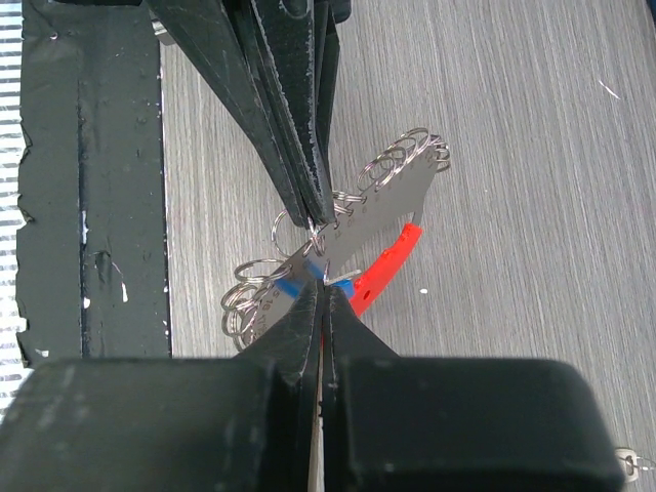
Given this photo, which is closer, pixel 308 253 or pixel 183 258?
pixel 308 253

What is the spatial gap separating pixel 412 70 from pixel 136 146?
22.6cm

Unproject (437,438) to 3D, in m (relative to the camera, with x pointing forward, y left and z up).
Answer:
(0.031, -0.008, -0.015)

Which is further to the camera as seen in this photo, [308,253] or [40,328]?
[40,328]

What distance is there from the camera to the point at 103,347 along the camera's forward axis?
282 mm

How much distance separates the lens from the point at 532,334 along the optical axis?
306mm

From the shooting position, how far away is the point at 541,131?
32.9cm

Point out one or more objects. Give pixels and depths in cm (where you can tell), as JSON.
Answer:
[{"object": "grey metal strip", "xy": [387, 203], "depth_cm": 22.0}, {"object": "blue-headed key", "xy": [289, 288]}, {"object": "curved red tag", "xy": [391, 265]}]

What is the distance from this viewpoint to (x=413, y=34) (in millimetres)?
331

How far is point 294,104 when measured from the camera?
124 mm

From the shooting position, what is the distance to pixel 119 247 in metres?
0.292

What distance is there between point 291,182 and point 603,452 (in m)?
0.123

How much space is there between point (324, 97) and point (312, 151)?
0.128 ft

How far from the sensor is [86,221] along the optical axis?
29.2cm

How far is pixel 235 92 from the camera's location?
0.394 ft

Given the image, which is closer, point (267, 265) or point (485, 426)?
point (485, 426)

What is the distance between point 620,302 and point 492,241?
114 mm

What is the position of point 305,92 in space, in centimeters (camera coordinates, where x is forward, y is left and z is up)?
(12.2, 0.7, 4.6)
